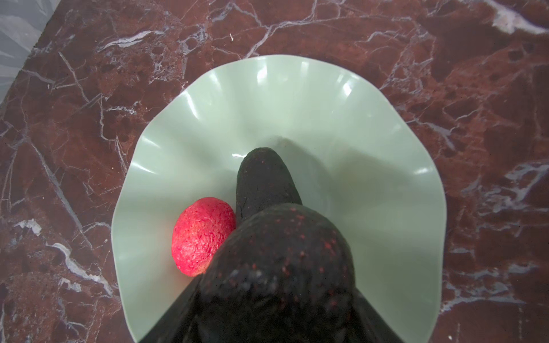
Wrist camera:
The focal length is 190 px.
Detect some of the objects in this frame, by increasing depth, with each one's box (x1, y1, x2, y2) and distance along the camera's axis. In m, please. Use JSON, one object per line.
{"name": "dark elongated fruit", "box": [236, 147, 302, 226], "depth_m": 0.139}
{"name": "red fruit", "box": [172, 197, 236, 276], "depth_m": 0.144}
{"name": "light green bowl", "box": [112, 55, 446, 343], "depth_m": 0.153}

